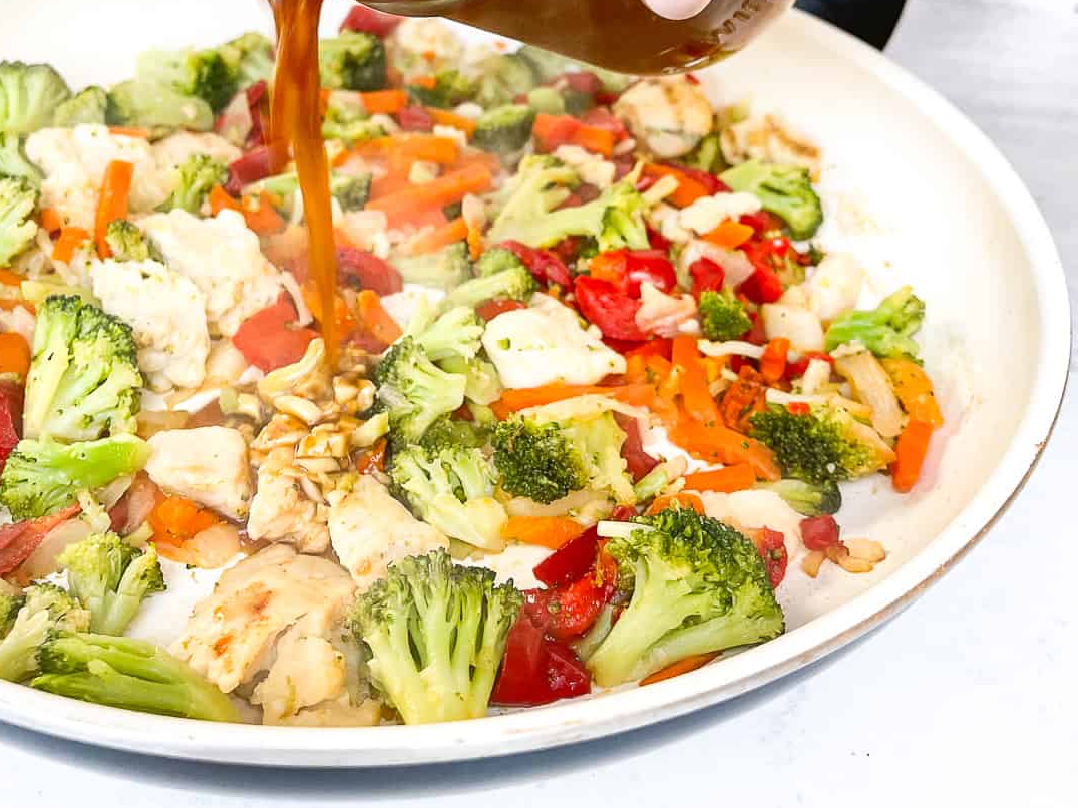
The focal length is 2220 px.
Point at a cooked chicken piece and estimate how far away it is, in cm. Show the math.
Location: (260, 613)
Opposite edges: (187, 661), (337, 564)
Size in pixels = sqrt((337 - 187)^2 + (661 - 564)^2) = 179 px
Physical size ≈ 3.4 cm
Depth = focal length * physical size / size in pixels = 2220 * 3.4 / 179 = 42.2 cm
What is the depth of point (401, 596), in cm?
40.9
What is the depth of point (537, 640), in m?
0.409
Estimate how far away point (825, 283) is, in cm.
52.1
